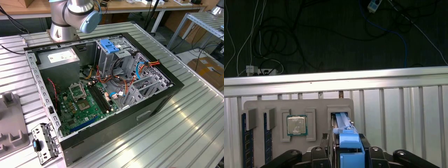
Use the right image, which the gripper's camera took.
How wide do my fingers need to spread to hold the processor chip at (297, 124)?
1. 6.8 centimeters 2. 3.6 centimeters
2.
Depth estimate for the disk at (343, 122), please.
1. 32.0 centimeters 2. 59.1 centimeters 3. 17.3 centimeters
3.
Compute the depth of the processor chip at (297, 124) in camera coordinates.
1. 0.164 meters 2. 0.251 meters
2.
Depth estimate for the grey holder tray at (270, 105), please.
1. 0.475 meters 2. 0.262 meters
2.
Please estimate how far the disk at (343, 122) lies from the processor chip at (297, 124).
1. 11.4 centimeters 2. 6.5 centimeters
1.
